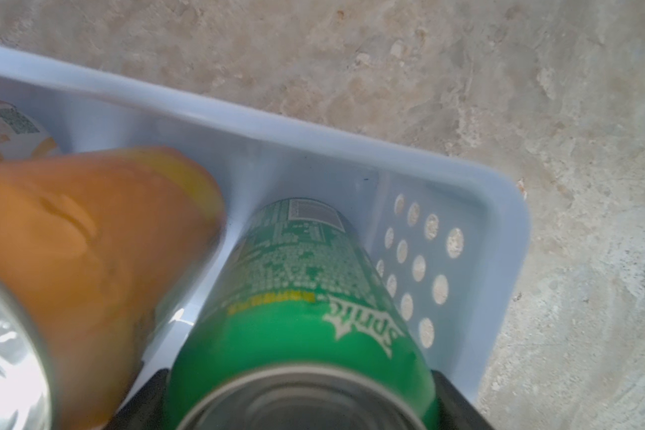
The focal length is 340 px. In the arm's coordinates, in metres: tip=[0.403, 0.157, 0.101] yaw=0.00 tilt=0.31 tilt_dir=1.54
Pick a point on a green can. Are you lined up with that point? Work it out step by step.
Green can: pixel (301, 388)
Where the gripper would land: (295, 268)
Error right in the picture ≈ 0.001 m
Error up in the picture ≈ 0.021 m (as if seen from straight overhead; perspective puts the point's pixel below the landing spot)
Picture right, in the arm's axes = (cos(yaw), sin(yaw)) = (cos(0.00), sin(0.00)) = (1.000, 0.000)
Picture up, in the arm's axes = (-sin(yaw), cos(yaw)) = (0.000, 1.000)
Move = error right × picture right + error up × picture up = 0.001 × (1.000, 0.000) + 0.021 × (0.000, 1.000) = (0.001, 0.021) m
Goal = tip + move = (0.403, 0.157) + (0.001, 0.021) = (0.404, 0.178) m
Distance to move = √(0.001² + 0.021²) = 0.021 m
Lined up (within 0.02 m)? 0.021 ≥ 0.02, so no
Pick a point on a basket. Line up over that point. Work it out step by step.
Basket: pixel (424, 232)
Where the gripper would land: (295, 268)
Error right in the picture ≈ 0.047 m
Error up in the picture ≈ 0.033 m
Picture right, in the arm's axes = (cos(yaw), sin(yaw)) = (cos(0.00), sin(0.00)) = (1.000, 0.000)
Picture up, in the arm's axes = (-sin(yaw), cos(yaw)) = (0.000, 1.000)
Move = error right × picture right + error up × picture up = 0.047 × (1.000, 0.000) + 0.033 × (0.000, 1.000) = (0.047, 0.033) m
Goal = tip + move = (0.403, 0.157) + (0.047, 0.033) = (0.450, 0.190) m
Distance to move = √(0.047² + 0.033²) = 0.057 m
Already lined up (within 0.02 m)? 0.057 ≥ 0.02, so no
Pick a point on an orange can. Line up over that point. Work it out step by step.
Orange can: pixel (88, 230)
Where the gripper would land: (295, 268)
Error right in the picture ≈ -0.048 m
Error up in the picture ≈ 0.044 m
Picture right, in the arm's axes = (cos(yaw), sin(yaw)) = (cos(0.00), sin(0.00)) = (1.000, 0.000)
Picture up, in the arm's axes = (-sin(yaw), cos(yaw)) = (0.000, 1.000)
Move = error right × picture right + error up × picture up = -0.048 × (1.000, 0.000) + 0.044 × (0.000, 1.000) = (-0.048, 0.044) m
Goal = tip + move = (0.403, 0.157) + (-0.048, 0.044) = (0.355, 0.201) m
Distance to move = √((-0.048)² + 0.044²) = 0.065 m
Already lined up (within 0.02 m)? 0.065 ≥ 0.02, so no
